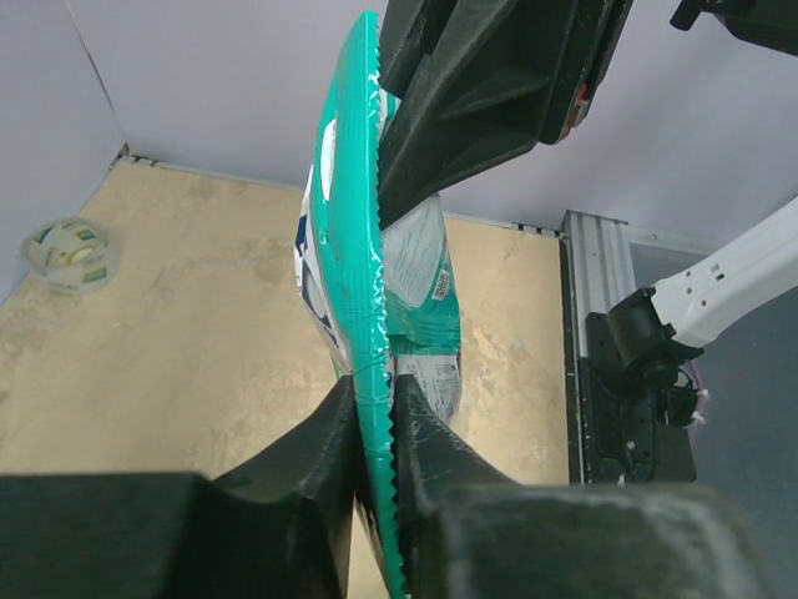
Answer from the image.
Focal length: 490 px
Q: Measure the width of the small grey-green ball @ (x=71, y=247) from the image.
A: 9.3 cm
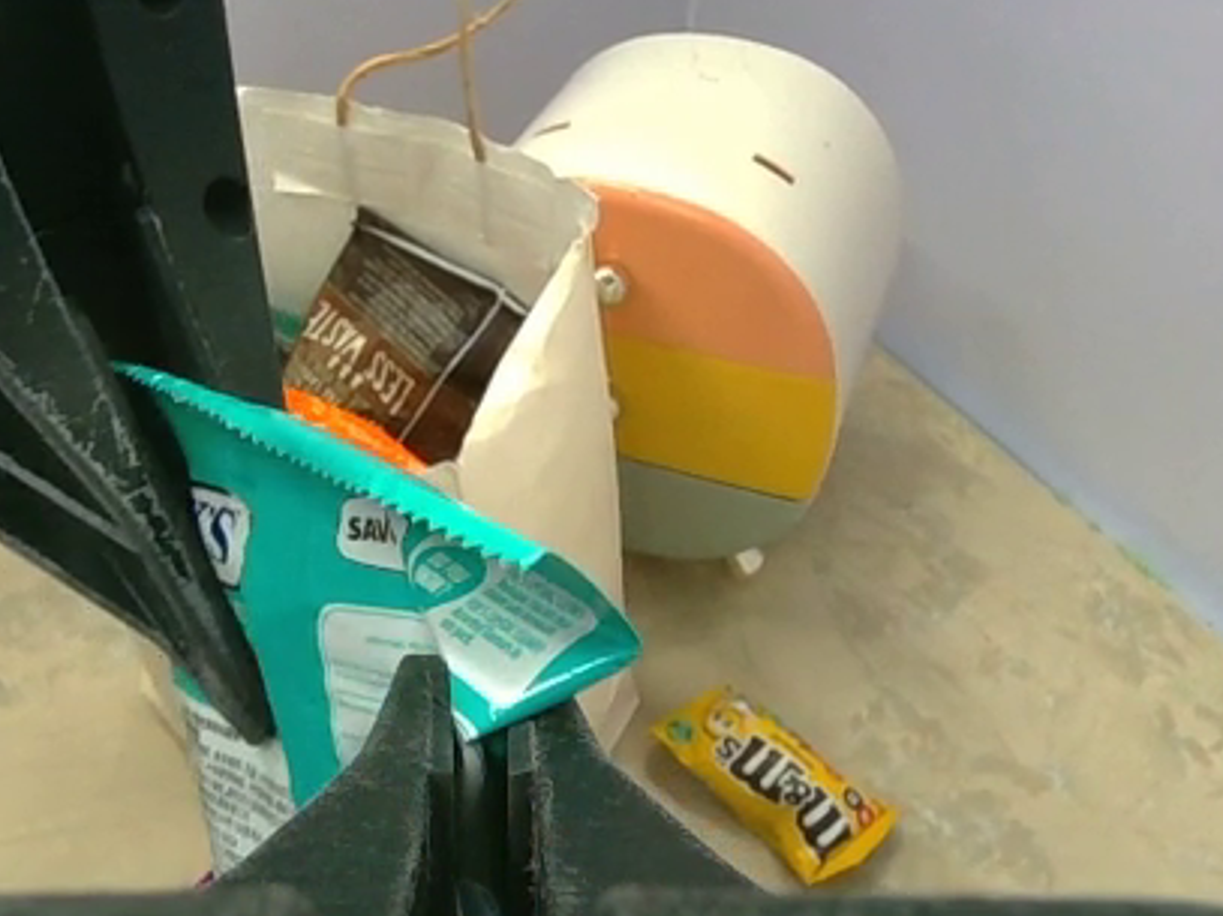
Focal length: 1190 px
Q: Measure the width of the yellow candy bag @ (x=791, y=785) from the image.
A: 5.1 cm
